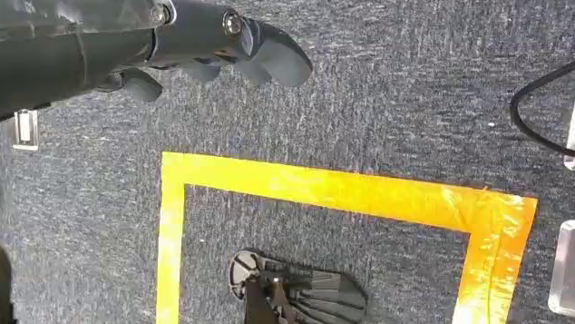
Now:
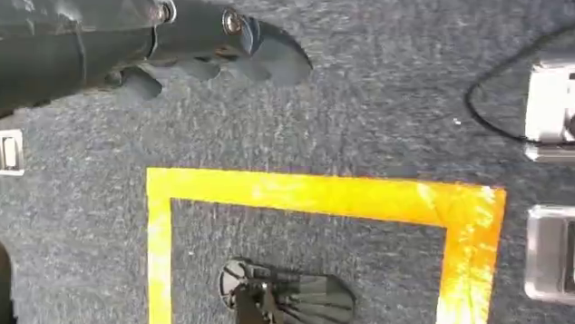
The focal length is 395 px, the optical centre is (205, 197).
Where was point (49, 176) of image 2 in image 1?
[63, 153]
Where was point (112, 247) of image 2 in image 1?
[122, 228]
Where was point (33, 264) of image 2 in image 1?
[43, 240]
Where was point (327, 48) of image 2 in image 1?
[358, 38]
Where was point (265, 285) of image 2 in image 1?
[276, 279]
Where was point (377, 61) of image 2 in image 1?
[411, 54]
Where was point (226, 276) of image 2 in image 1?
[237, 266]
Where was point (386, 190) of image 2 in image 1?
[409, 190]
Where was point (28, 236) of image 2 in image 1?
[40, 212]
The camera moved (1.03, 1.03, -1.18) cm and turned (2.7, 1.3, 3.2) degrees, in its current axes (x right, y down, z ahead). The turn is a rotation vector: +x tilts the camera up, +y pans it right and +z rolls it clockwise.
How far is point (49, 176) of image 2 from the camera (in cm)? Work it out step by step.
Match in image 1: (63, 153)
Lens distortion: small
Corrected for the turn = (63, 153) rotated by (-2.7, -1.3, -3.2) degrees = (52, 180)
Parallax in y = 180 - 176 = 4 px, too small to triangulate
Estimated depth ≈ 97.9 cm
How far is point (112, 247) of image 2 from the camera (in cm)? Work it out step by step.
Match in image 1: (122, 228)
Lens distortion: small
Corrected for the turn = (122, 228) rotated by (-2.7, -1.3, -3.2) degrees = (115, 252)
Parallax in y = 252 - 247 = 5 px, too small to triangulate
Estimated depth ≈ 89.1 cm
